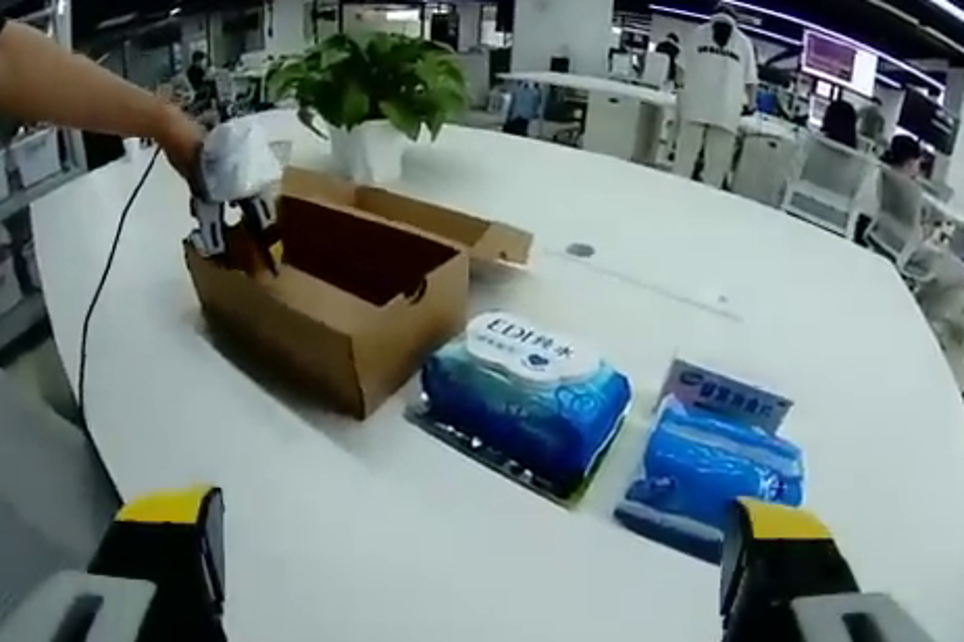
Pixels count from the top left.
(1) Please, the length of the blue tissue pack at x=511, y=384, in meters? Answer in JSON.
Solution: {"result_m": 0.144}
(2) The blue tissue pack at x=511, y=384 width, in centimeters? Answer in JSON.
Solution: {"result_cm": 10.0}
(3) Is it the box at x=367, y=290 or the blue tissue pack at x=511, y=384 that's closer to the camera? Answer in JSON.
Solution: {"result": "blue tissue pack"}
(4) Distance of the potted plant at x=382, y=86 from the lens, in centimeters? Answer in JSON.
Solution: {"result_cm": 70.4}
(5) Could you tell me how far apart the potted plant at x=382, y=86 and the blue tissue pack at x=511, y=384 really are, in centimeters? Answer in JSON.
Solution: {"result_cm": 61.9}
